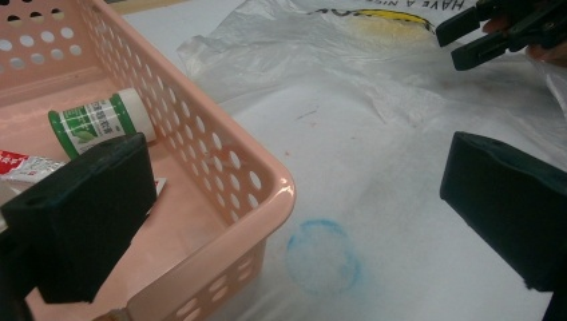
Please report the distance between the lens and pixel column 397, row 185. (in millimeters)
222 millimeters
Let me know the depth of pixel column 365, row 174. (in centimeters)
22.6 centimeters
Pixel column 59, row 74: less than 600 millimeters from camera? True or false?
true
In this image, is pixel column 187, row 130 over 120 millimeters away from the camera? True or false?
true
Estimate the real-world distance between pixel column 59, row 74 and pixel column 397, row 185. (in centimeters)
31.5 centimeters
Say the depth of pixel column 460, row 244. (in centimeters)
19.3 centimeters
